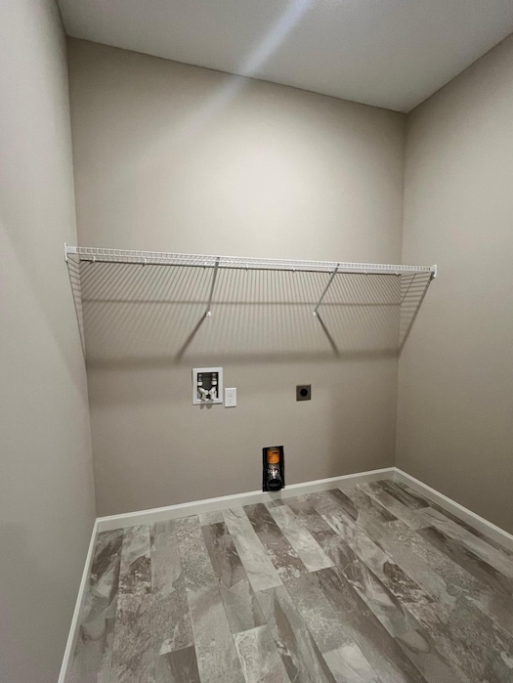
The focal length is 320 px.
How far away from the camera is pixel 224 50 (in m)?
1.63

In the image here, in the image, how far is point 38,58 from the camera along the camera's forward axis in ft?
3.42

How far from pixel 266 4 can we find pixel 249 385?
1746 millimetres

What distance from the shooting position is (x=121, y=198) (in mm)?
1638

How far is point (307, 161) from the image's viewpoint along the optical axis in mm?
1957

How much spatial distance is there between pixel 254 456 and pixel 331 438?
1.79 ft

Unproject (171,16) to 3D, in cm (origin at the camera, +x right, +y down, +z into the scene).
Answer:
(-37, -139, 144)

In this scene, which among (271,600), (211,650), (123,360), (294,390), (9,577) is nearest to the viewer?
(9,577)

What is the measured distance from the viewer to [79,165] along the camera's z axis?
5.16 feet

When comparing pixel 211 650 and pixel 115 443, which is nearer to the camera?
pixel 211 650

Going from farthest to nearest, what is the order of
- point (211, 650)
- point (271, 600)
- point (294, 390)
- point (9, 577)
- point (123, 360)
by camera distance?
point (294, 390)
point (123, 360)
point (271, 600)
point (211, 650)
point (9, 577)

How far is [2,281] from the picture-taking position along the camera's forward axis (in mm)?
692

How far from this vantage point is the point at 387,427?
7.47ft

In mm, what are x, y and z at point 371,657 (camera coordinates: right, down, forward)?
(393, 1080, 1048)

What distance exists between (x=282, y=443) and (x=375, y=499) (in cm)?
70

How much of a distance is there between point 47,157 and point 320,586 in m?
1.95

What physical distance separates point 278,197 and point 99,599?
2.16 metres

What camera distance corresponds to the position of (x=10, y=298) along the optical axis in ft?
2.40

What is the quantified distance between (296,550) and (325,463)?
67cm

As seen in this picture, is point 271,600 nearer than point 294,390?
Yes

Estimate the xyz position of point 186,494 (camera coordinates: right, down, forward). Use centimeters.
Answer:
(-42, 91, 183)

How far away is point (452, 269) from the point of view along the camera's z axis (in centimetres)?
188

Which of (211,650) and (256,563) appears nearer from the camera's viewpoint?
(211,650)
